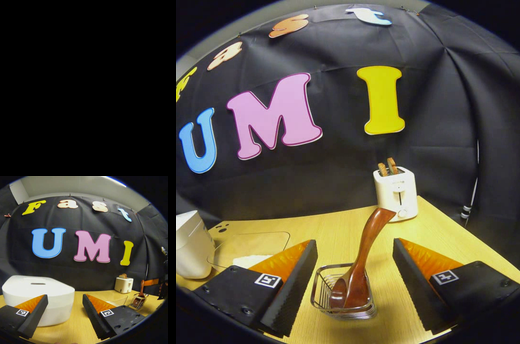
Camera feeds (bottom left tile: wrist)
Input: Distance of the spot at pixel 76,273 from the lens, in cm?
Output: Approximately 66.5 centimeters.
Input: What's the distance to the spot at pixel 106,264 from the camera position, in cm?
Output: I'd estimate 69.7 centimeters.
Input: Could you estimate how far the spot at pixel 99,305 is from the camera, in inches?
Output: About 3.9 inches.
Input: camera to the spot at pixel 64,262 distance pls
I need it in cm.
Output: That's 63.0 centimeters.
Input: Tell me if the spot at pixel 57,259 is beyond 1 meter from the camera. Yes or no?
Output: No
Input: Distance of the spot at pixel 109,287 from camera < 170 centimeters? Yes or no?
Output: Yes
